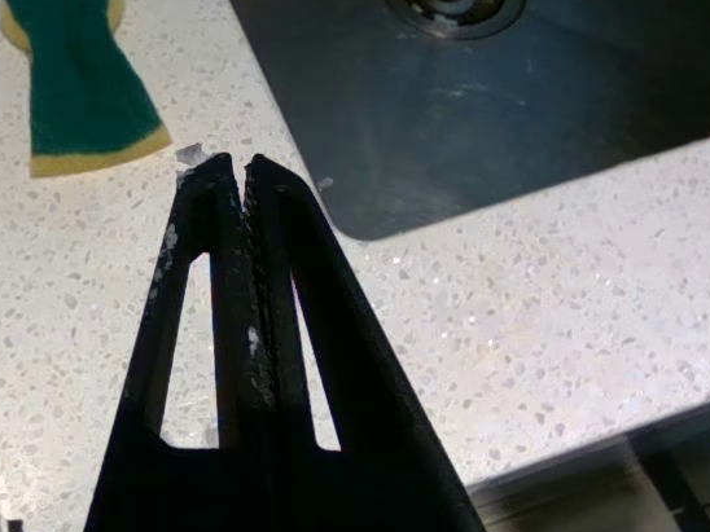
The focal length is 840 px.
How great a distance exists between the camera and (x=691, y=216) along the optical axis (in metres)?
0.38

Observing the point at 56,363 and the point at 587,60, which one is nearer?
the point at 56,363

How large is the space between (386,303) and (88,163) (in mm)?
130

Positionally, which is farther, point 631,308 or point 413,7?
point 413,7

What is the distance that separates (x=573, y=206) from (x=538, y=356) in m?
0.07

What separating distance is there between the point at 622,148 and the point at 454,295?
0.39 metres

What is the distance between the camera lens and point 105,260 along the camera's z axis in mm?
314

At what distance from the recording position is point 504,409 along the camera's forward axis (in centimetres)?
32.4

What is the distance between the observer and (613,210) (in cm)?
36.9

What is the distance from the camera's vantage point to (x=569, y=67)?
70.3 cm

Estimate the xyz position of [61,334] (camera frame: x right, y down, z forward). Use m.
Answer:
(-0.108, 0.026, 0.301)

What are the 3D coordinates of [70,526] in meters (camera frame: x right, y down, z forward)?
(-0.095, 0.088, 0.275)

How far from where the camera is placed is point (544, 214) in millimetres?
362

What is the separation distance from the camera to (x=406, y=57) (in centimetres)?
68.5

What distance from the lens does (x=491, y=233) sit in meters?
0.35

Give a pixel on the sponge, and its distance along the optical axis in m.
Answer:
(83, 74), 0.342 m

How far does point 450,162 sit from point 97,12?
0.34m

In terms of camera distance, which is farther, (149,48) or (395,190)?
(395,190)
